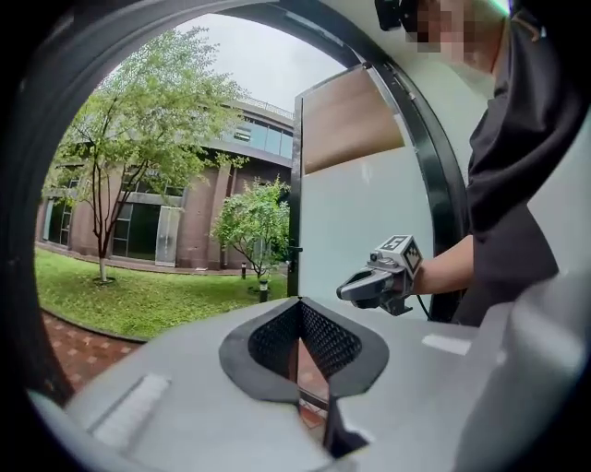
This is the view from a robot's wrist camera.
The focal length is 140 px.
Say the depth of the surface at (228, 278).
412.9 cm
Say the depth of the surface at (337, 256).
64.6 cm
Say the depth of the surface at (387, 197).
52.1 cm
